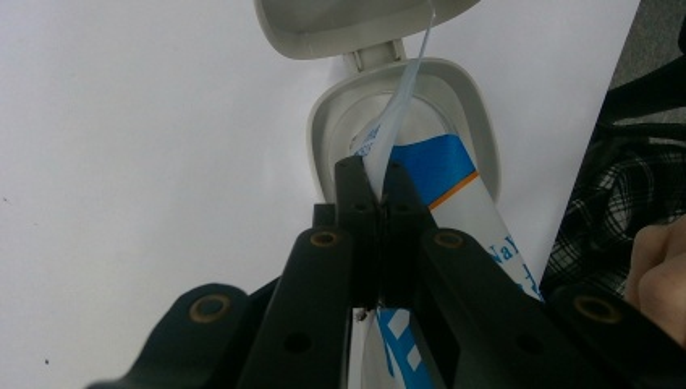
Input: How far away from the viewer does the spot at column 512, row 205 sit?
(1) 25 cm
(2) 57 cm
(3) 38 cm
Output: 1
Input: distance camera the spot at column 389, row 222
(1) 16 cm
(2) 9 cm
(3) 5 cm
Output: 2
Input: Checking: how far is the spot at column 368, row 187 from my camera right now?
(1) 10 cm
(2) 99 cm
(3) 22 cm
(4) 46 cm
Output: 1
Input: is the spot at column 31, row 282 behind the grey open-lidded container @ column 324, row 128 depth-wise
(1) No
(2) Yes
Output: 2
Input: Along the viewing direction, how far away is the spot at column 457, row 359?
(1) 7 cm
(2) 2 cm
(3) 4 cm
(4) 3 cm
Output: 1
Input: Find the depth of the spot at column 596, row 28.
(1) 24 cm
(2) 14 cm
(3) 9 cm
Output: 1
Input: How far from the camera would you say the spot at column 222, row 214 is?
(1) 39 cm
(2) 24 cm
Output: 2
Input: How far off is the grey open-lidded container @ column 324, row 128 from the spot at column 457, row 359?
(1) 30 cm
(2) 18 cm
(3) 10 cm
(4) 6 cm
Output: 3
